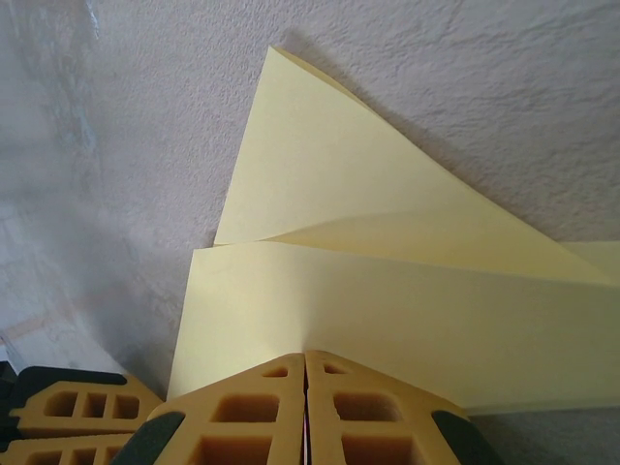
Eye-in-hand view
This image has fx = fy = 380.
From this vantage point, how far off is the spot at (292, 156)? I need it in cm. About 7.6 cm from the camera.
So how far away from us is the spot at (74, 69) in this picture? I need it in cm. Estimated at 12.9 cm.
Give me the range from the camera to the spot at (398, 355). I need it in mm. Estimated at 74 mm.
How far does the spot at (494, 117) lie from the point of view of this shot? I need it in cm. The camera is 5.0 cm from the spot at (494, 117).
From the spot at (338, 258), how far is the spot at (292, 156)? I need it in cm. roughly 2.2 cm
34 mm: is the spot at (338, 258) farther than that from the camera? yes
